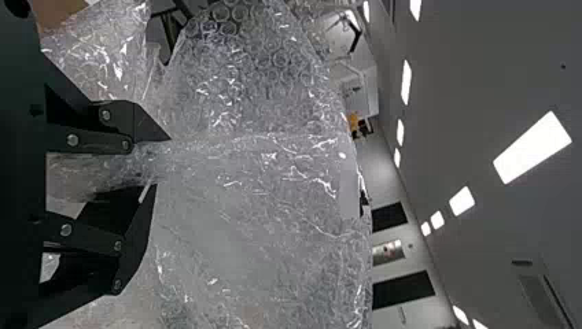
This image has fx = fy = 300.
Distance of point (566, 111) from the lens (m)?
about 2.12 m
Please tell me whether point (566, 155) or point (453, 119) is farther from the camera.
point (453, 119)
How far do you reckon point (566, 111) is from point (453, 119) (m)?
about 1.89 m
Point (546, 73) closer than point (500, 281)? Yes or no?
yes
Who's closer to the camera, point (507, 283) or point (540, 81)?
point (540, 81)
